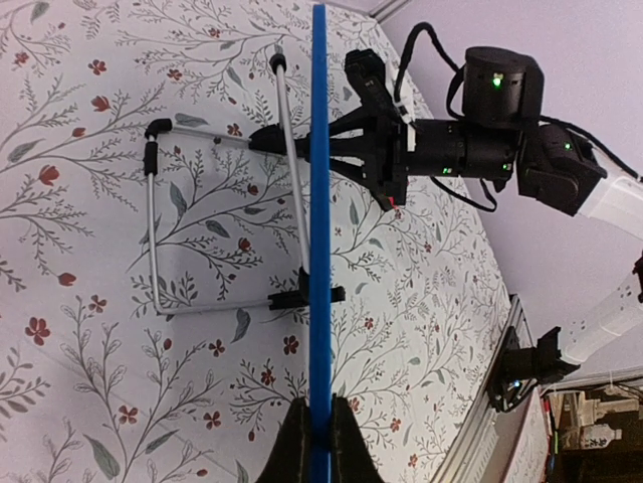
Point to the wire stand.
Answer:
(153, 231)

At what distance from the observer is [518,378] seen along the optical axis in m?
0.519

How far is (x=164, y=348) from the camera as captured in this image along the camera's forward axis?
0.212 m

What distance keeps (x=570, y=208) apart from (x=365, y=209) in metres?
0.229

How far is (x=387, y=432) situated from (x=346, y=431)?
1.012 ft

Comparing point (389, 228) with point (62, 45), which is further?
point (389, 228)

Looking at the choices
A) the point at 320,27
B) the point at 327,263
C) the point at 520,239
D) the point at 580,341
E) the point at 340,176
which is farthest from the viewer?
the point at 520,239

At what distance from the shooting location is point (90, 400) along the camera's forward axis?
0.167 meters

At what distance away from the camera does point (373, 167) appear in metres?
0.303

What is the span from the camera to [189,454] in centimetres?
19.7

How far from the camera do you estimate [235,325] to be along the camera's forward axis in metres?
0.254

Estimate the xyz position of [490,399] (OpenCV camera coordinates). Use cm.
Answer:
(29.9, 28.2, 49.8)

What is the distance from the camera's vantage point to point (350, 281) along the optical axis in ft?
1.151

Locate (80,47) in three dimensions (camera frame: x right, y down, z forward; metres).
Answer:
(-0.205, -0.163, 0.216)

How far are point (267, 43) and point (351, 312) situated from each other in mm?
331

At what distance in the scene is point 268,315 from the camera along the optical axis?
0.277m

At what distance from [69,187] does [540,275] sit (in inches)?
32.59

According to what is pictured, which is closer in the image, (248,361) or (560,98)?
(248,361)
